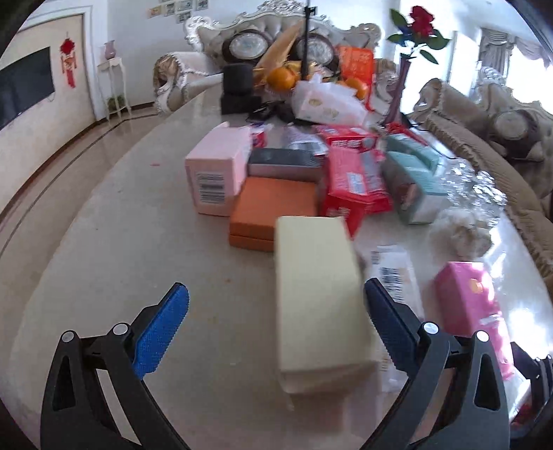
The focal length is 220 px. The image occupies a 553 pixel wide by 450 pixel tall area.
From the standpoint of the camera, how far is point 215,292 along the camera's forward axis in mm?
148

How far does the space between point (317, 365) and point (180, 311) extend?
0.070m

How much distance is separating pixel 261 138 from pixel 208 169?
118 millimetres

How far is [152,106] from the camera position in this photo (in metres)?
2.420

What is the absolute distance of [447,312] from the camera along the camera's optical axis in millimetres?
126

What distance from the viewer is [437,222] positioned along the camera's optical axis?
0.215 meters

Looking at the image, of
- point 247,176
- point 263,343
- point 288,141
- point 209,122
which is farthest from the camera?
point 209,122

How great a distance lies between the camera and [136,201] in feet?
0.708

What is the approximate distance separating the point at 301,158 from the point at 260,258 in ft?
0.362

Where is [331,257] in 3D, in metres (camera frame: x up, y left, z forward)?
(-0.018, -0.031, 0.117)

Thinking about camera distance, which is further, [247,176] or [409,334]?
[247,176]

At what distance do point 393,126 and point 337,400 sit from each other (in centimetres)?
46.4

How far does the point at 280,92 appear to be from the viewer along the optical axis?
19.17 inches

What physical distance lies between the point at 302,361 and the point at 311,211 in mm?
119

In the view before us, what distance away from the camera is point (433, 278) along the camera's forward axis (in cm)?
15.9

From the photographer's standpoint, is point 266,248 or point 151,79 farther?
point 151,79

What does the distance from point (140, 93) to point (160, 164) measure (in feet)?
10.518

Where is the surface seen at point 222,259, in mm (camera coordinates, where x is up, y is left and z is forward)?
(-28, 44, 170)

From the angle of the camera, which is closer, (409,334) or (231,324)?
(409,334)

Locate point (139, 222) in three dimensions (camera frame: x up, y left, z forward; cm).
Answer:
(0.3, 14.3, 19.3)

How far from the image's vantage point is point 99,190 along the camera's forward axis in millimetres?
231

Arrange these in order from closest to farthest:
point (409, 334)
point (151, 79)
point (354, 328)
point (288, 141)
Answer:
point (409, 334) < point (354, 328) < point (288, 141) < point (151, 79)

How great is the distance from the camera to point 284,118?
410mm
